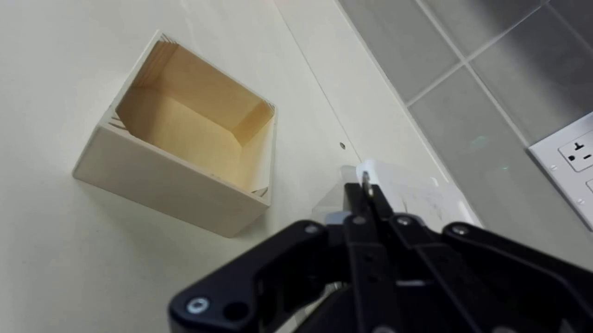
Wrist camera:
**Question:** Tell me which of point x=346, y=96 and point x=64, y=105 sits nearer to the lens.
**Answer:** point x=64, y=105

**Question:** How far are point x=548, y=113 and point x=64, y=105 from each other in cm?
**Answer:** 50.3

**Question:** Nearer to camera: point x=31, y=241, or point x=548, y=113?
**Answer:** point x=31, y=241

**Question:** What depth would a depth sensor at the camera report for point x=406, y=59 in cm?
**Answer:** 52.7

